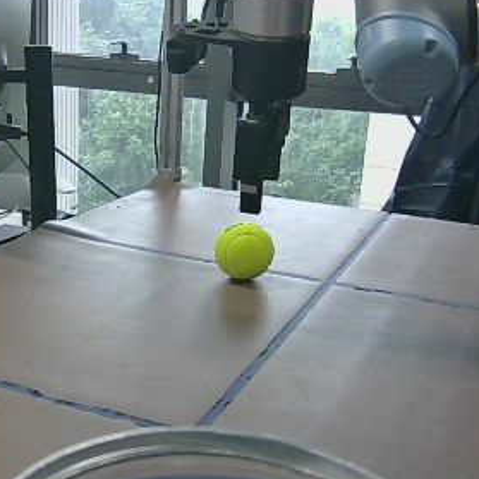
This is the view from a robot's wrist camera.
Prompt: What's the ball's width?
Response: 64 mm

